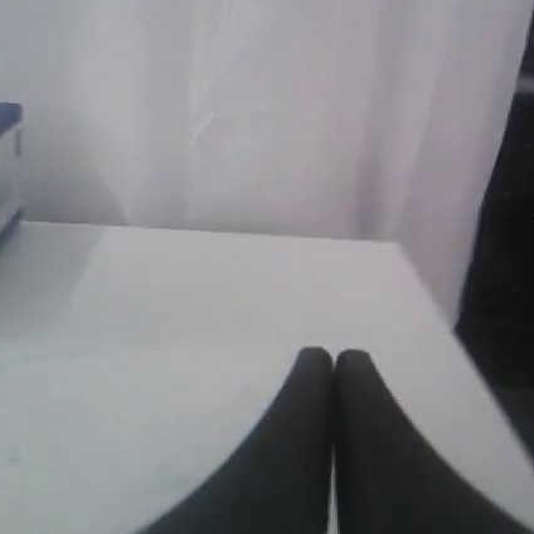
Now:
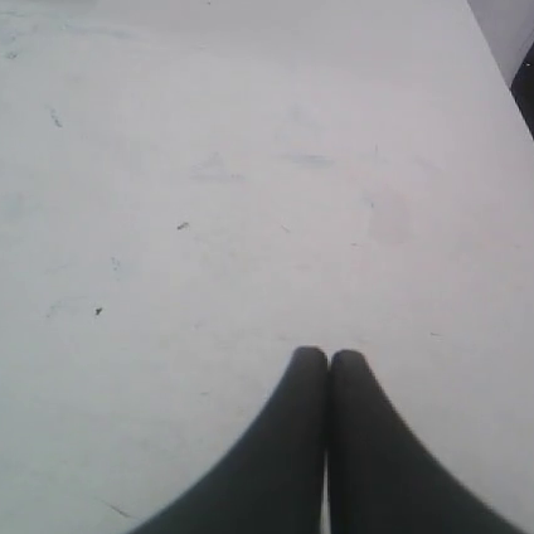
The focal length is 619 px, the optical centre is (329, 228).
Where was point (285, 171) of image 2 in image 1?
hidden
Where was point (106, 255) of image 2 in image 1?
out of view
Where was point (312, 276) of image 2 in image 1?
out of view
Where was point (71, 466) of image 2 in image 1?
out of view
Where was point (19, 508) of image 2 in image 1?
out of view
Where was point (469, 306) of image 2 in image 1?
out of view
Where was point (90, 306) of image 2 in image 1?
out of view
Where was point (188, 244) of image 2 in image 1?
out of view
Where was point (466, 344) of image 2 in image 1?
out of view
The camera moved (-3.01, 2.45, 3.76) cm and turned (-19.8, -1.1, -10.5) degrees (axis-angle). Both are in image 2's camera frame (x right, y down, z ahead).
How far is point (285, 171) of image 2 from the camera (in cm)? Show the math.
Match in image 1: hidden, so can't triangulate
Depth by eye ≈ 32.6 cm
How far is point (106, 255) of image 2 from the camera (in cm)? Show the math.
Match in image 1: out of view, so can't triangulate
Depth by eye ≈ 25.3 cm
